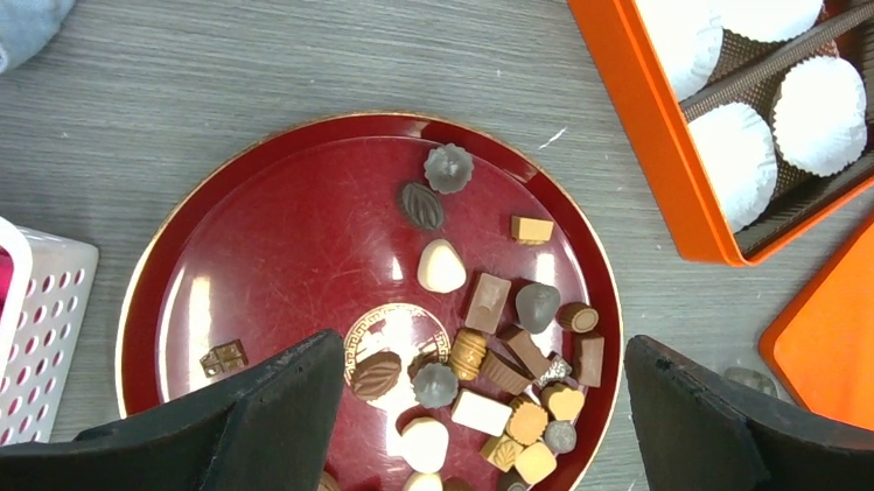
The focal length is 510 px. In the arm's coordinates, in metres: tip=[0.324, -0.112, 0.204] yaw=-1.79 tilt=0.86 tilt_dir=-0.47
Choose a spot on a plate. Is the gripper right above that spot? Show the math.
Plate: pixel (279, 259)
Going straight down, the gripper lands at: (407, 297)
Error right in the picture ~ -0.077 m
Error up in the picture ~ 0.024 m
Picture right, in the arm's axes = (cos(yaw), sin(yaw)) = (cos(-1.79), sin(-1.79)) = (-0.217, -0.976)
Picture up, in the arm's axes = (-sin(yaw), cos(yaw)) = (0.976, -0.217)
Move = error right * picture right + error up * picture up = -0.077 * (-0.217, -0.976) + 0.024 * (0.976, -0.217) = (0.040, 0.070) m
Target = tip + move = (0.324, -0.112) + (0.040, 0.070) = (0.364, -0.042) m
Distance to move = sqrt(0.040**2 + 0.070**2) = 0.081 m
Lined up (within 0.02 m)? 0.081 >= 0.02, so no
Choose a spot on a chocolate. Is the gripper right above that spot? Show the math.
Chocolate: pixel (489, 296)
Going straight down, the gripper lands at: (407, 297)
Error right in the picture ~ 0.050 m
Error up in the picture ~ 0.000 m
Picture right, in the arm's axes = (cos(yaw), sin(yaw)) = (cos(-1.79), sin(-1.79)) = (-0.217, -0.976)
Picture up, in the arm's axes = (-sin(yaw), cos(yaw)) = (0.976, -0.217)
Move = error right * picture right + error up * picture up = 0.050 * (-0.217, -0.976) + 0.000 * (0.976, -0.217) = (-0.011, -0.049) m
Target = tip + move = (0.324, -0.112) + (-0.011, -0.049) = (0.313, -0.161) m
Distance to move = sqrt((-0.011)**2 + (-0.049)**2) = 0.050 m
Lined up (within 0.02 m)? 0.050 >= 0.02, so no
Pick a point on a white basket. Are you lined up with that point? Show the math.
White basket: pixel (56, 261)
Going straight down, the gripper lands at: (407, 297)
Error right in the picture ~ -0.168 m
Error up in the picture ~ 0.023 m
Picture right, in the arm's axes = (cos(yaw), sin(yaw)) = (cos(-1.79), sin(-1.79)) = (-0.217, -0.976)
Picture up, in the arm's axes = (-sin(yaw), cos(yaw)) = (0.976, -0.217)
Move = error right * picture right + error up * picture up = -0.168 * (-0.217, -0.976) + 0.023 * (0.976, -0.217) = (0.059, 0.159) m
Target = tip + move = (0.324, -0.112) + (0.059, 0.159) = (0.383, 0.047) m
Distance to move = sqrt(0.059**2 + 0.159**2) = 0.170 m
Lined up (within 0.02 m)? 0.170 >= 0.02, so no
